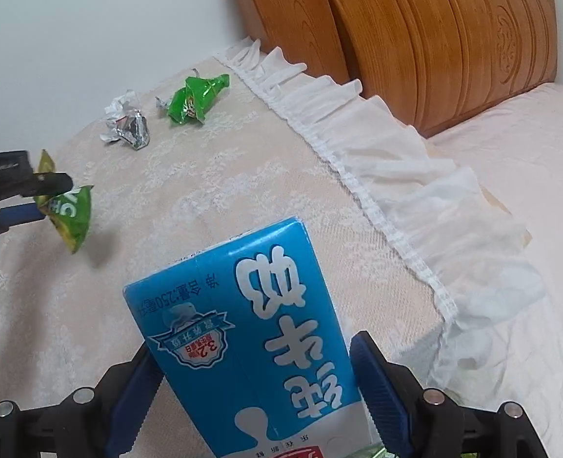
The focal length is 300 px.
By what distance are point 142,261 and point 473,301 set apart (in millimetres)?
269

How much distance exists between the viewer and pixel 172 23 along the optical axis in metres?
0.436

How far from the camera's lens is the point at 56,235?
31.0cm

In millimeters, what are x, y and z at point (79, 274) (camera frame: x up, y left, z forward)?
(-43, 209, 260)

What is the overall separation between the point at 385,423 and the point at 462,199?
7.21 inches

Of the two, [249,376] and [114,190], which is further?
[114,190]

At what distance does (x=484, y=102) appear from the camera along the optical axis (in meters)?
0.718

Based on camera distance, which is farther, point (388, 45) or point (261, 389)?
point (388, 45)

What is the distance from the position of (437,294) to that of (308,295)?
0.132 metres

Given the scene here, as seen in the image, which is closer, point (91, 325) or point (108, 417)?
point (108, 417)

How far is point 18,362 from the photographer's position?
208 mm

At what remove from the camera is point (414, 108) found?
60.6 cm

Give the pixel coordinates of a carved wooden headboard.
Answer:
(430, 21)

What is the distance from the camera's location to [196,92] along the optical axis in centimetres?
34.8

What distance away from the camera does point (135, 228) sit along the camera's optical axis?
0.912ft

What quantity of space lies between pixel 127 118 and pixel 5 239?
29.7 cm

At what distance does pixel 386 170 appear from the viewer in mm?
235

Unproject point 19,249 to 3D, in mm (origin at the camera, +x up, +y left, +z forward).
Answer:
(-18, 385, 318)
